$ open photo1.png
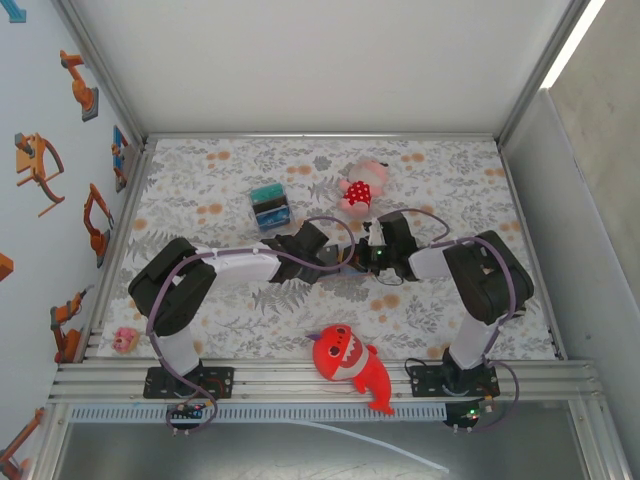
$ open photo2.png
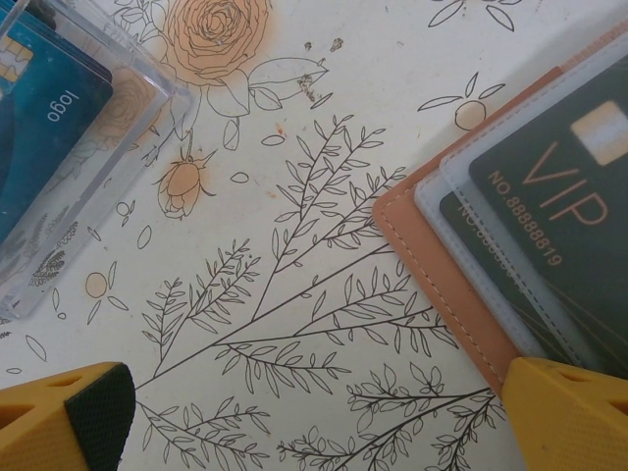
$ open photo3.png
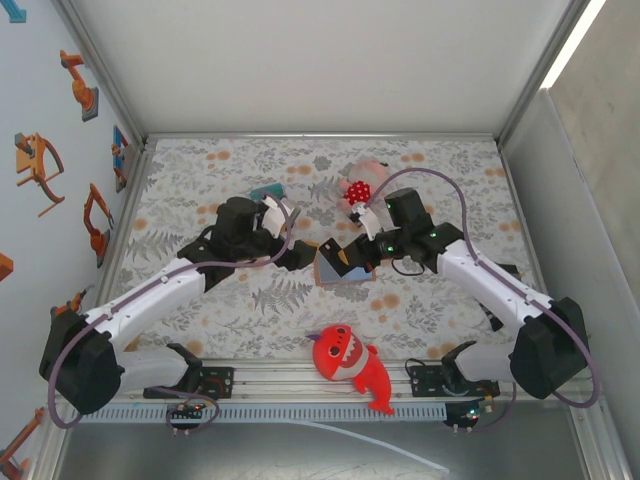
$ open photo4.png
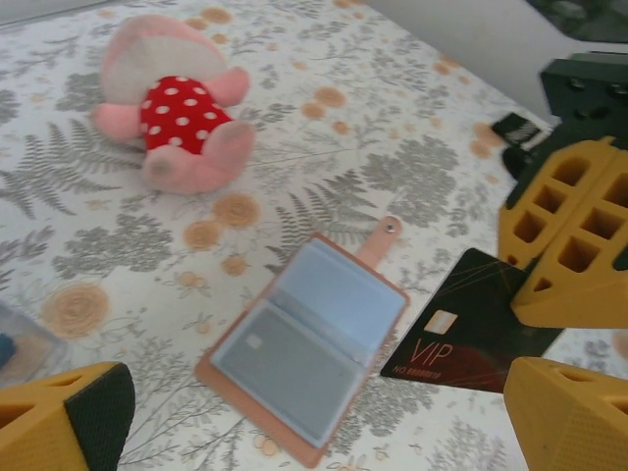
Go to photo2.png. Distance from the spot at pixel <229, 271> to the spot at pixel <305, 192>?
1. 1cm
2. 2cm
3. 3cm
3. 3cm
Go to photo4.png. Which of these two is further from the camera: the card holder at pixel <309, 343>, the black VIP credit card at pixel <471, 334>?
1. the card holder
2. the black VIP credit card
1. the card holder
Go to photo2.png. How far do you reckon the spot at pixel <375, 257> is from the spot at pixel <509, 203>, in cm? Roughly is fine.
4cm
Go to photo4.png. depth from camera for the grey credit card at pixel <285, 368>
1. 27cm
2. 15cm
1. 27cm
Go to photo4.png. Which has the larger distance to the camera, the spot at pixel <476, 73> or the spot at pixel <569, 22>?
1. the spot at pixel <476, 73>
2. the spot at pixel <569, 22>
1. the spot at pixel <476, 73>
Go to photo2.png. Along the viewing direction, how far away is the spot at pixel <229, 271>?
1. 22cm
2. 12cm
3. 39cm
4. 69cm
2. 12cm
